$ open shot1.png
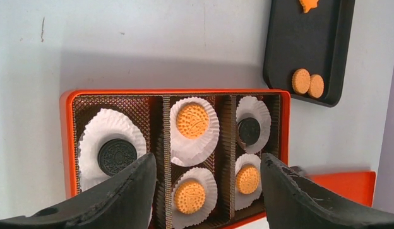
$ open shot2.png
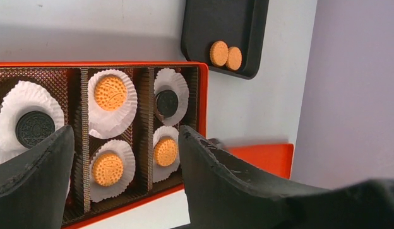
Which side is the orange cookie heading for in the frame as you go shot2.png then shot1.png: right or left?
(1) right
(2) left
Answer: 1
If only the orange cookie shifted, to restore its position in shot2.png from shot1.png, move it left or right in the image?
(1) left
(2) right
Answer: 1
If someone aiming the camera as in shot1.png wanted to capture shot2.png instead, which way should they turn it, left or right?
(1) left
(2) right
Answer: 2
